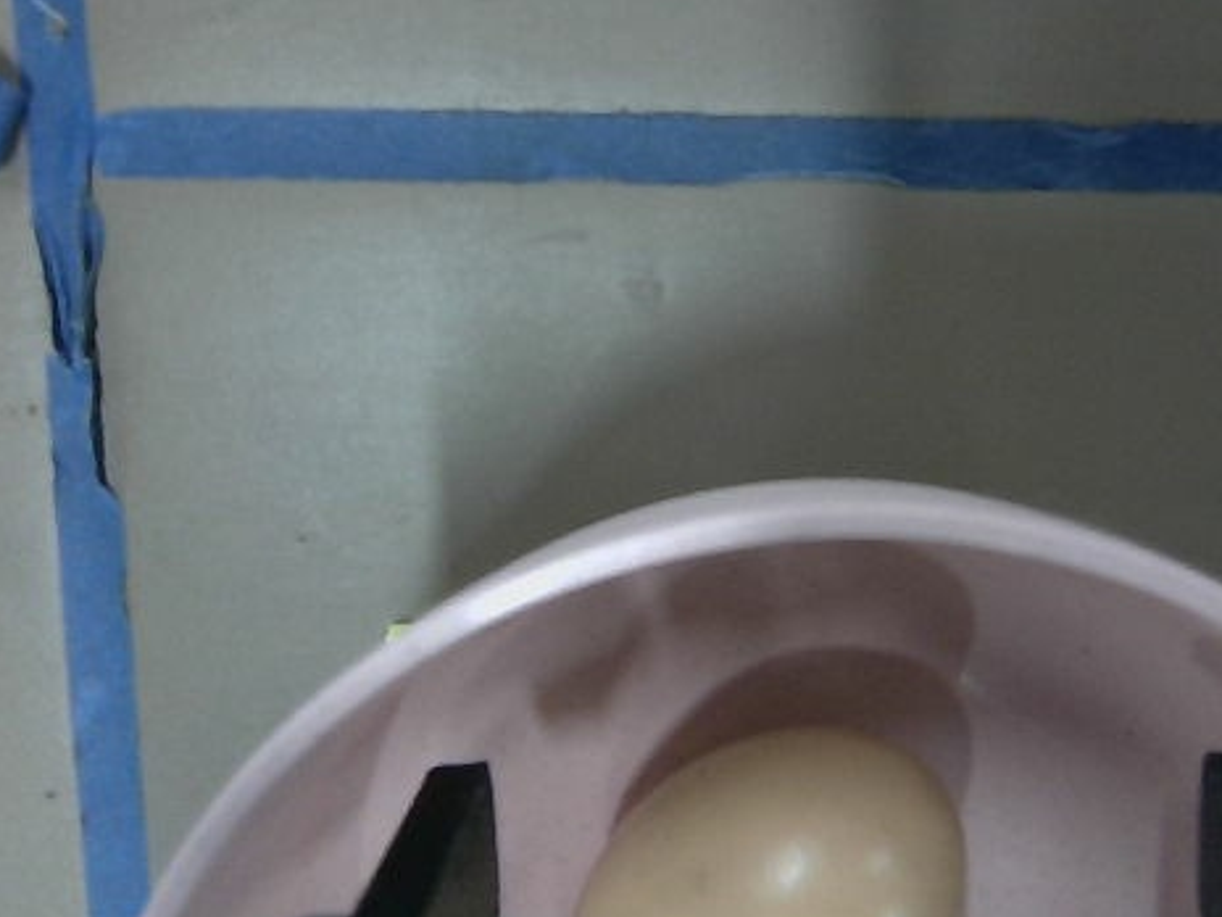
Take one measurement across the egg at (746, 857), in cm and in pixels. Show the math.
Physical size ~ 4.6 cm
Edge pixels: (601, 857), (962, 857)
Size in pixels = 962 - 601 = 361 px
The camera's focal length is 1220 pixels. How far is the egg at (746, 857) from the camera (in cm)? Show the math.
Depth = focal length * physical size / size in pixels = 1220 * 4.6 / 361 = 15.5 cm
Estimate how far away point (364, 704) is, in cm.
16.4
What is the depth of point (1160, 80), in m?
0.173
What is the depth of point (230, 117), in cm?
17.1
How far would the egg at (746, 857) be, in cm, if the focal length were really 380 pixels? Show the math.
Depth = focal length * physical size / size in pixels = 380 * 4.6 / 361 = 4.8 cm
